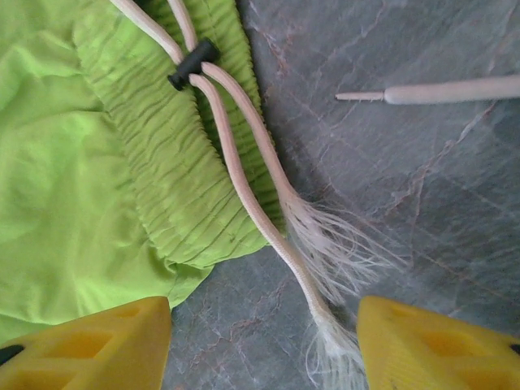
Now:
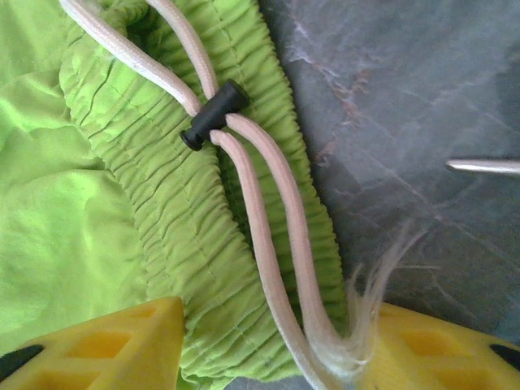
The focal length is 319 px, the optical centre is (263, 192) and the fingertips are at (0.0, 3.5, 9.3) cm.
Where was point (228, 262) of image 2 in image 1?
[204, 167]
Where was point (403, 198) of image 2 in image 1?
[312, 124]
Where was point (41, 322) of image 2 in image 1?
[38, 240]
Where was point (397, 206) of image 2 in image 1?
[309, 130]
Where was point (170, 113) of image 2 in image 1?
[160, 63]
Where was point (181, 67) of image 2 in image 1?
[171, 28]
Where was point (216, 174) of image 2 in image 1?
[194, 108]
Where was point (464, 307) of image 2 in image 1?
[347, 197]
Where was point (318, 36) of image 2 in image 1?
[263, 11]
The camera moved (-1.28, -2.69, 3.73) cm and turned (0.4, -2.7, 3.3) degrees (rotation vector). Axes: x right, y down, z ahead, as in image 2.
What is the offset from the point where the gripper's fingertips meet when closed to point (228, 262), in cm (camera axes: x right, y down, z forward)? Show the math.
Same point in image 1: (204, 167)
Lens distortion: small
With the camera's turn undone = (204, 167) rotated by (-0.4, 2.7, -3.3) degrees = (218, 172)
Disparity in y = 172 − 262 = -90 px
Pixels from centre = 172 − 192 = -20 px
Depth = (focal length × move down − pixels from centre × move ahead) / disparity = (319 × (-2.69) − (-20) × 3.73) / (-90) = (-858.11 − (-74.6)) / (-90) = -783.51 / (-90) = 8.7 cm
Right of the camera = (x − centre x) × depth / focal length = (228 − 263) × 8.7 / 319 = -1.0 cm
Down from the camera = (y − centre y) × depth / focal length = (262 − 192) × 8.7 / 319 = 1.9 cm
Offset = (right, down, depth) − fingertips = (-1.0, 1.9, 8.7) − (0.0, 3.5, 9.3) = (-1.0, -1.6, -0.6) cm
Between the fingers? maybe
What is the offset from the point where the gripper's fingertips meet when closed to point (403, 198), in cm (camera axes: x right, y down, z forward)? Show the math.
Same point in image 1: (312, 124)
Lens distortion: small
With the camera's turn undone = (312, 124) rotated by (-0.4, 2.7, -3.3) degrees = (323, 123)
Disparity in x = 323 − 403 = -80 px
Pixels from centre = 323 − 263 = 60 px
Depth = (focal length × move right − pixels from centre × move ahead) / disparity = (319 × (-1.28) − 60 × 3.73) / (-80) = (-408.32 − 223.8) / (-80) = -632.12 / (-80) = 7.9 cm
Right of the camera = (x − centre x) × depth / focal length = (403 − 263) × 7.9 / 319 = 3.5 cm
Down from the camera = (y − centre y) × depth / focal length = (198 − 192) × 7.9 / 319 = 0.1 cm
Offset = (right, down, depth) − fingertips = (3.5, 0.1, 7.9) − (0.0, 3.5, 9.3) = (3.5, -3.4, -1.4) cm
Between the fingers? no
